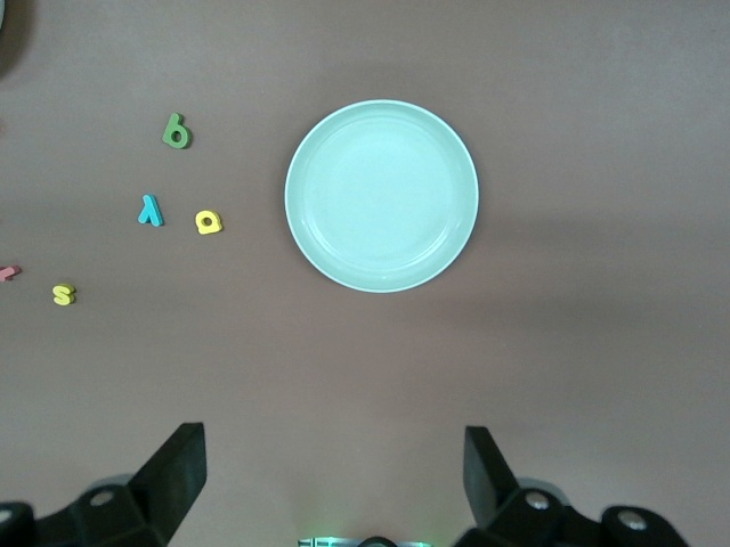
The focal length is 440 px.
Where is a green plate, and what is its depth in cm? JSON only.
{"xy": [380, 197], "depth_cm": 47.4}
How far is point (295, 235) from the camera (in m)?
0.47
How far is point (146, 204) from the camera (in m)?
0.48
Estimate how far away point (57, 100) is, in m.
0.45
